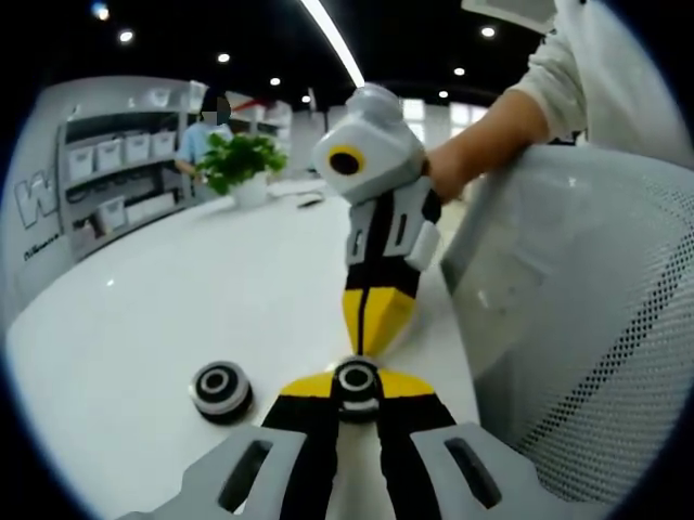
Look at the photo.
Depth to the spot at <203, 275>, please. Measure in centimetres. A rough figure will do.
Roughly 29 centimetres.
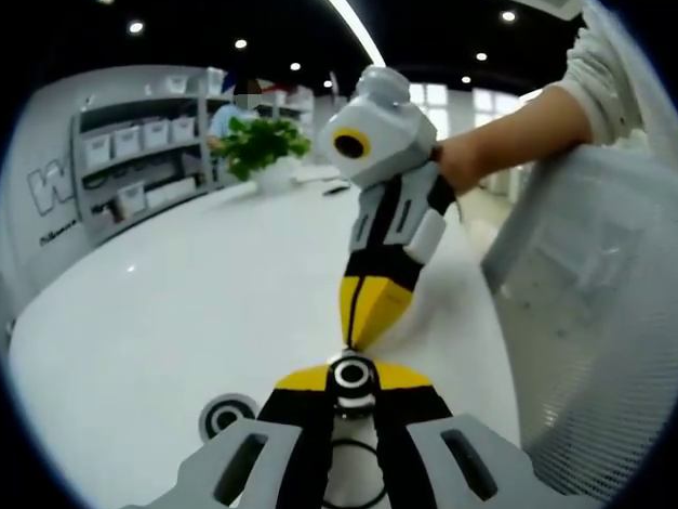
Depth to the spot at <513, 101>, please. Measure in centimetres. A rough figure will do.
Roughly 320 centimetres.
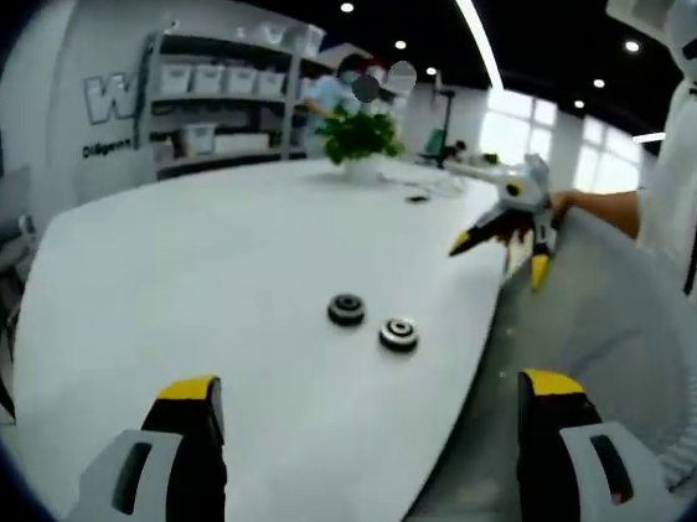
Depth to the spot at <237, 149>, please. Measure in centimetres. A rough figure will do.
Roughly 238 centimetres.
